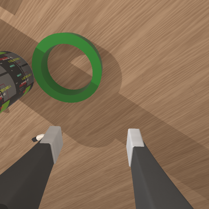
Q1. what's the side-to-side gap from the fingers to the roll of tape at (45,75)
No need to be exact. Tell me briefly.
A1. Probably 9 centimetres to the left.

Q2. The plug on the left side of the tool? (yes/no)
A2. yes

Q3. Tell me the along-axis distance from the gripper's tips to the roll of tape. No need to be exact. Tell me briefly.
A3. Something like 12 centimetres.

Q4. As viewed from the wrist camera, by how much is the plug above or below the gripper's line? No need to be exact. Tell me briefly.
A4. Nudge it 11 centimetres down.

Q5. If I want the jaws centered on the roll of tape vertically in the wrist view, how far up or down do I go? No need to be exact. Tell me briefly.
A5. Roughly 2 centimetres up.

